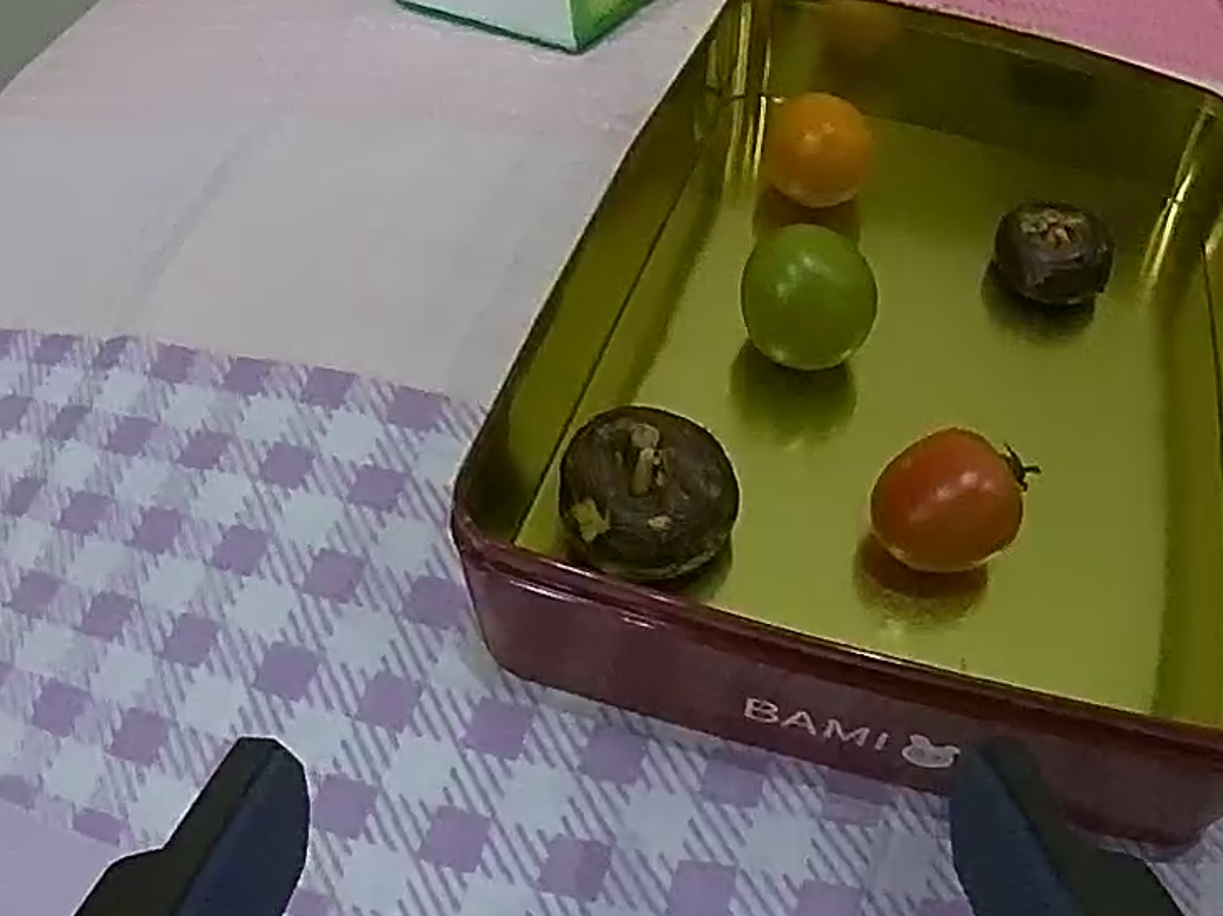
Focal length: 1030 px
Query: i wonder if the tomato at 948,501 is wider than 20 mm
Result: Yep
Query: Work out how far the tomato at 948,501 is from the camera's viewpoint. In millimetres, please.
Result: 216 mm
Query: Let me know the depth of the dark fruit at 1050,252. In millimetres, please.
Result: 277 mm
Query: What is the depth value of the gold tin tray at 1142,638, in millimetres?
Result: 223 mm
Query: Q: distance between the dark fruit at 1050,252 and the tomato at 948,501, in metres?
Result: 0.108 m
